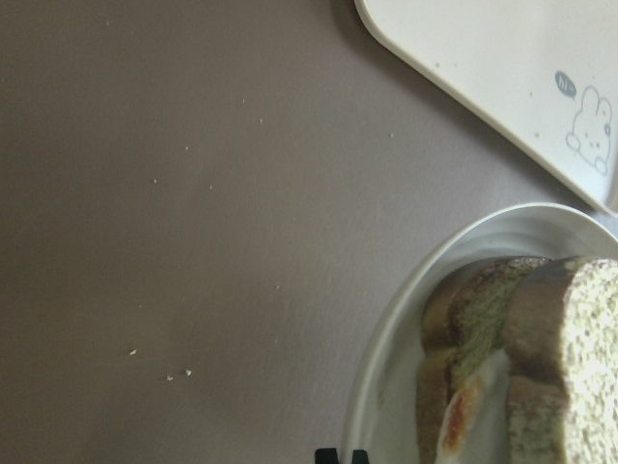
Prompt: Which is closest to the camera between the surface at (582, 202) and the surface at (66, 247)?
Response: the surface at (66, 247)

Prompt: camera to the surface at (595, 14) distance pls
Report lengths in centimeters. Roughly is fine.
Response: ~38 centimetres

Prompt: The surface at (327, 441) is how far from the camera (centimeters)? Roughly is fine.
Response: ~24 centimetres

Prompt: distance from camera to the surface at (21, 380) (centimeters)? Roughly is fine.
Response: ~18 centimetres

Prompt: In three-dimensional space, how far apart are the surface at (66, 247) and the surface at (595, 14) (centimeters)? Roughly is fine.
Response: ~43 centimetres

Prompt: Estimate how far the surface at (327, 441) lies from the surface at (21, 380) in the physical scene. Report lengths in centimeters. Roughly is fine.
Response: ~15 centimetres

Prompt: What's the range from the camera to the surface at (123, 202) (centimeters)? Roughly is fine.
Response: ~20 centimetres

